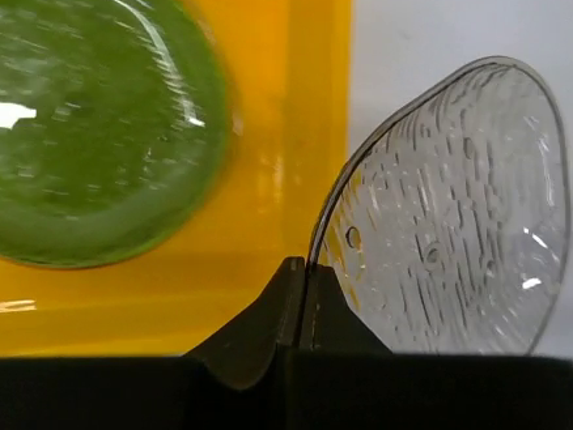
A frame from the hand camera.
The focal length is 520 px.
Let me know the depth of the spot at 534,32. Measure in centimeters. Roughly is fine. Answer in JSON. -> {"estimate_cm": 43}
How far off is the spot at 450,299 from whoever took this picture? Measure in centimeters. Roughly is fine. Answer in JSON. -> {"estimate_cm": 20}
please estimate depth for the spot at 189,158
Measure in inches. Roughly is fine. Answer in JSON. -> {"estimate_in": 11}
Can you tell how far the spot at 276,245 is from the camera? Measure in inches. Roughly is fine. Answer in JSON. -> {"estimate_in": 14}
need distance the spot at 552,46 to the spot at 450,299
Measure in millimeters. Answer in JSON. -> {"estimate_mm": 354}
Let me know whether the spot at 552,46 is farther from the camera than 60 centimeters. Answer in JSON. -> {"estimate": false}
